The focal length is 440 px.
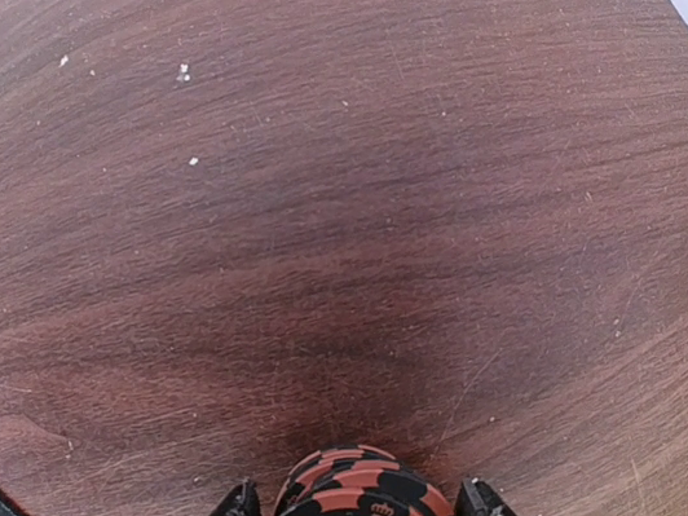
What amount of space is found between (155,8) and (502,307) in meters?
0.166

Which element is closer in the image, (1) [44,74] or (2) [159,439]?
(2) [159,439]

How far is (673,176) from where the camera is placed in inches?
4.92

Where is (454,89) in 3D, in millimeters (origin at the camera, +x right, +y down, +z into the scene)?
(35, -55, 132)

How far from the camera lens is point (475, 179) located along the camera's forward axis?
0.125 m

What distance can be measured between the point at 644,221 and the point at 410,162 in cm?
8.1

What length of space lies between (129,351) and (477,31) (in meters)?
0.155

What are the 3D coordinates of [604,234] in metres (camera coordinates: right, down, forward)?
(0.081, -0.008, 0.121)

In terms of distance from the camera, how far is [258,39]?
13.8cm

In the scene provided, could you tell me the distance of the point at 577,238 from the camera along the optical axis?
0.121m

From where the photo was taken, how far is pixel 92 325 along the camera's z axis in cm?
11.8

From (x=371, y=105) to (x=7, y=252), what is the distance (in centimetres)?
13.5

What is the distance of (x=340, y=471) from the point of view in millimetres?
88

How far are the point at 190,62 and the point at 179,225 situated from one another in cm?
6.0

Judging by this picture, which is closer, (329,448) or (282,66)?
(329,448)

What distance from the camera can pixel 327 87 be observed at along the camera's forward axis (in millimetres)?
133

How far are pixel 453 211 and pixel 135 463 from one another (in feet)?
0.391

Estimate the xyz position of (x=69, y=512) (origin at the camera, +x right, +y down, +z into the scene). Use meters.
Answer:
(-0.089, 0.080, 0.105)

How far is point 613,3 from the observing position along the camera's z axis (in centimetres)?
14.3

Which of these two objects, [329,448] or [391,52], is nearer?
[329,448]

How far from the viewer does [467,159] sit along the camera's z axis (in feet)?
0.416
